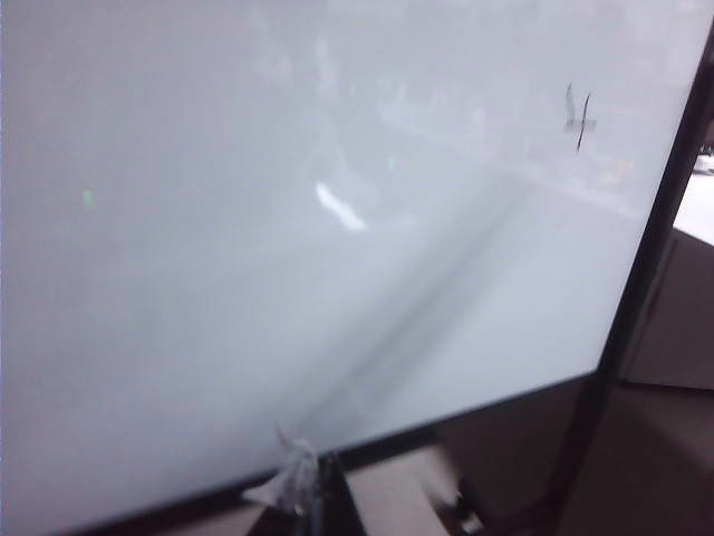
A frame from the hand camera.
- the whiteboard at pixel (280, 280) separation from fingertips: 40.6 cm
